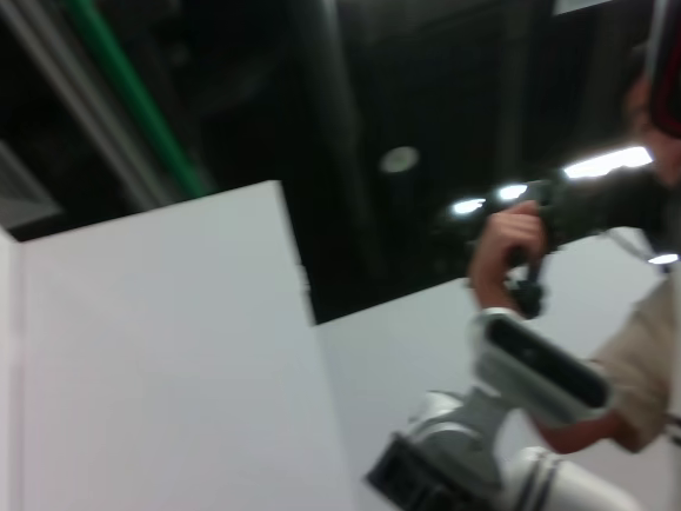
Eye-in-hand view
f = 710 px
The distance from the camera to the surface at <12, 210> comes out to 3.0 metres.
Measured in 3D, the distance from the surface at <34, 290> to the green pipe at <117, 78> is 1.6 metres.
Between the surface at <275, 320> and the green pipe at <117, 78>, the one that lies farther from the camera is the green pipe at <117, 78>.
